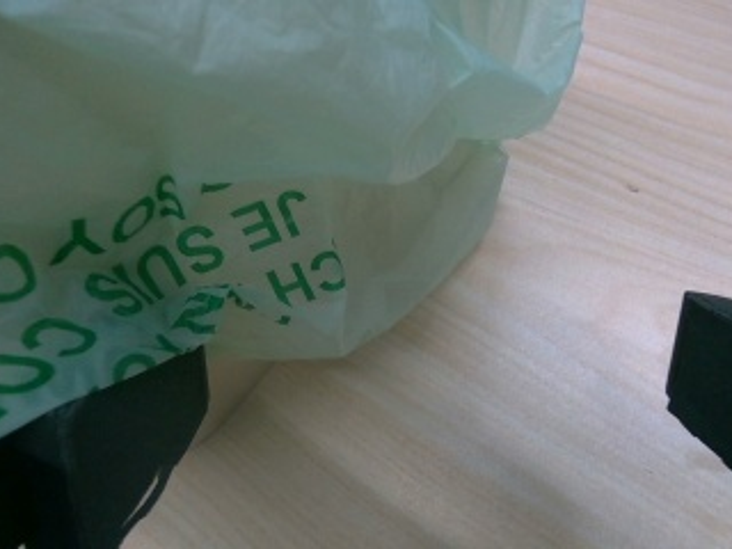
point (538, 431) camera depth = 5.1 inches
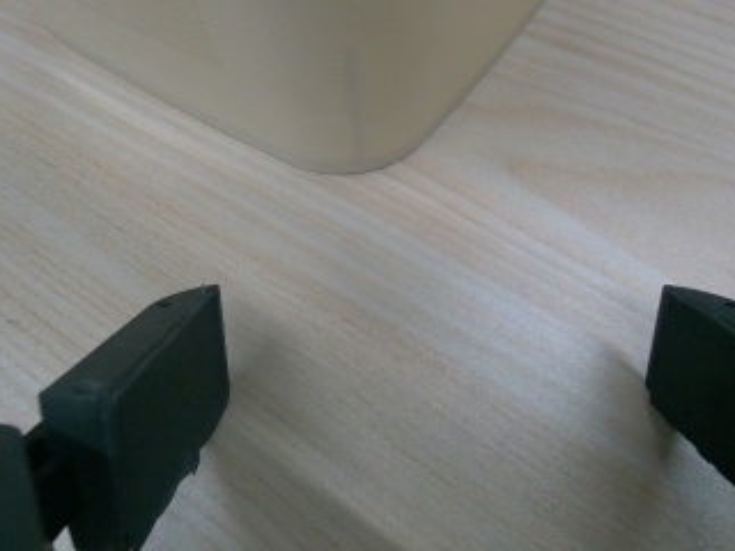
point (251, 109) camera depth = 4.6 inches
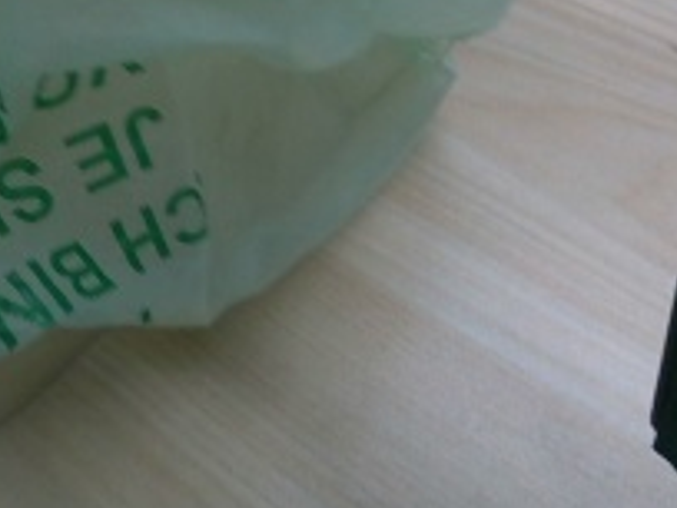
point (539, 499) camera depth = 5.3 inches
